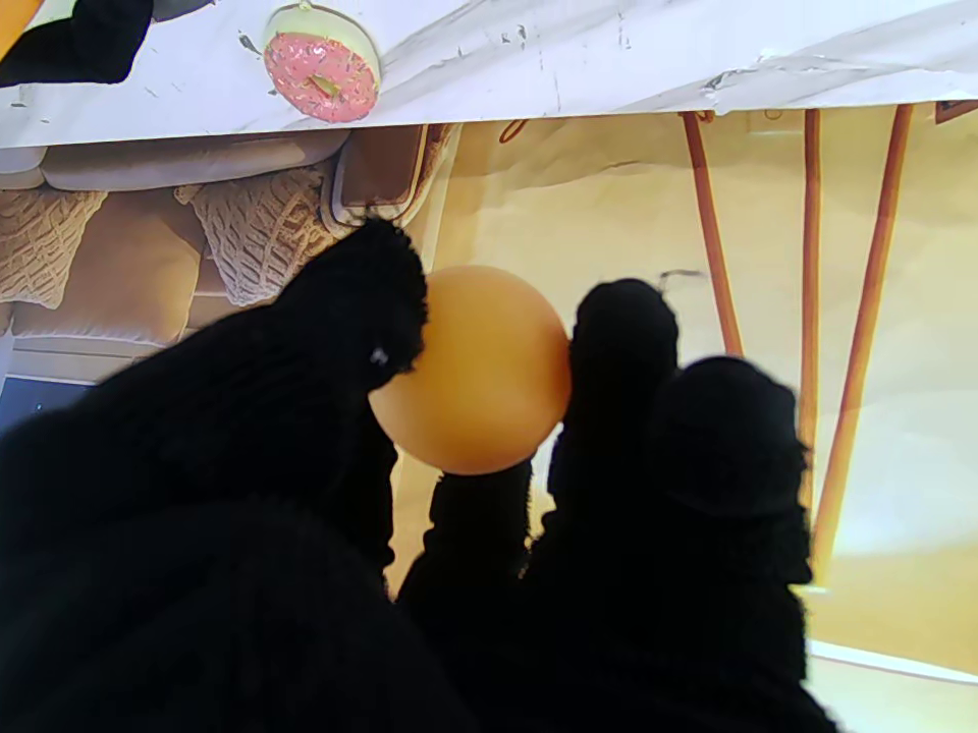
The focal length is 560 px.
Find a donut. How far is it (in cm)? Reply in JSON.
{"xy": [319, 54], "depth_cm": 37.5}
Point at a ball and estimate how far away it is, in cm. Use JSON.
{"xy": [469, 410], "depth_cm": 10.7}
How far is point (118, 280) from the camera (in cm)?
71.6
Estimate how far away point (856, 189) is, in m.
0.446
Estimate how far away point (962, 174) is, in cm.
42.7
